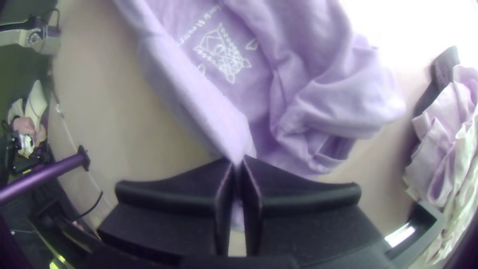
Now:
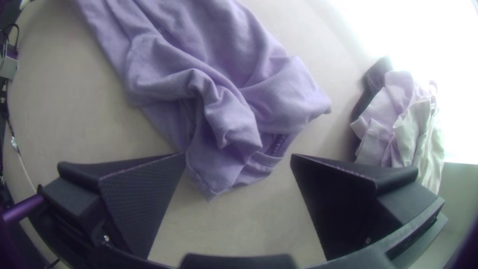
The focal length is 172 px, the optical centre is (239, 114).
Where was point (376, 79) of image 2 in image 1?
[444, 71]
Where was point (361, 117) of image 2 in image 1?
[425, 114]
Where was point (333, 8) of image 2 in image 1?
out of view
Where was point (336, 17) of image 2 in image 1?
out of view
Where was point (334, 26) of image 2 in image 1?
out of view
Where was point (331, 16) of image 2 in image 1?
out of view
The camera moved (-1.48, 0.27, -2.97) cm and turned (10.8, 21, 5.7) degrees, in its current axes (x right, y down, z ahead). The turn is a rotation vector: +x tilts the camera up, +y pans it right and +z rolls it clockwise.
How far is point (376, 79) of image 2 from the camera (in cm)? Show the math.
Match in image 1: (444, 71)
Lens distortion: too large to triangulate
Estimated depth: about 25.8 cm
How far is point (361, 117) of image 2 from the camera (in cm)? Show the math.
Match in image 1: (425, 114)
Lens distortion: too large to triangulate
Estimated depth: about 21.7 cm
